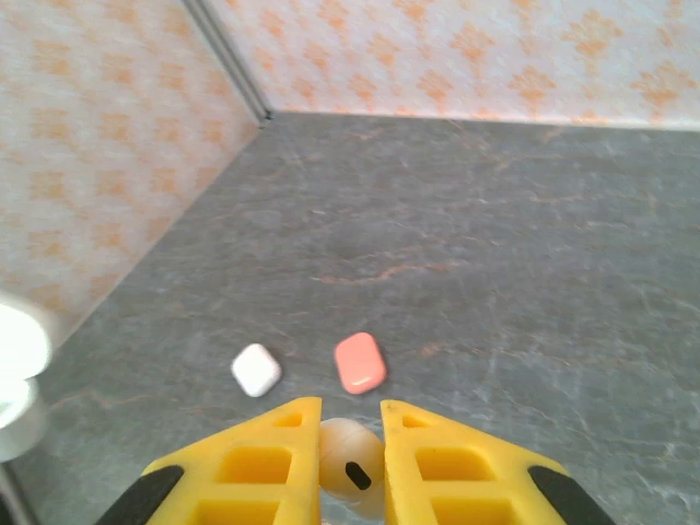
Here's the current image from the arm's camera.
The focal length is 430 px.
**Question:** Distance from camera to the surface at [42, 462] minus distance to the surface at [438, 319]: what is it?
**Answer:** Depth difference is 9.2 cm.

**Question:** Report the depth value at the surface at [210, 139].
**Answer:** The surface at [210, 139] sits about 86.7 cm away.

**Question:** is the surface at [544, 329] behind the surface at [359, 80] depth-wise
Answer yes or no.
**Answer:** No.

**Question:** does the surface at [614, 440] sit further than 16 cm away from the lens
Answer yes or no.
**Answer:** Yes.

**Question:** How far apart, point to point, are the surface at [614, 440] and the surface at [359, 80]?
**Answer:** Roughly 61.8 cm.

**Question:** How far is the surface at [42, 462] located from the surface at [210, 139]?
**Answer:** Roughly 60.9 cm in a straight line.

